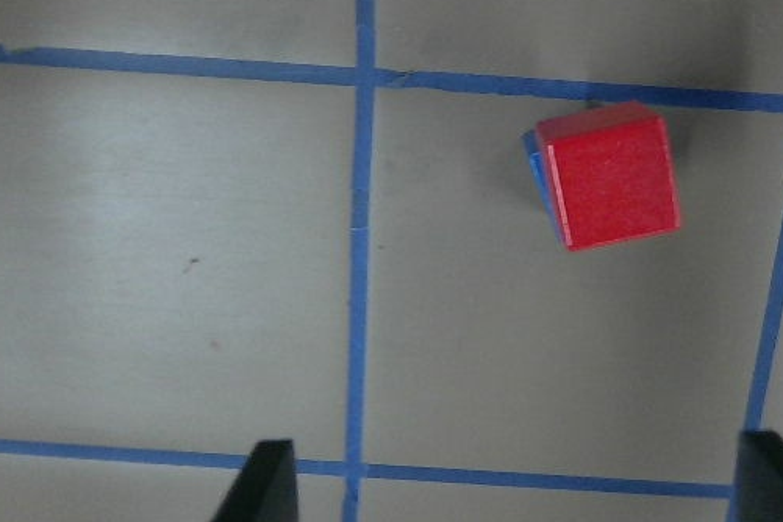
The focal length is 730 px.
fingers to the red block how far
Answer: 6.5 inches.
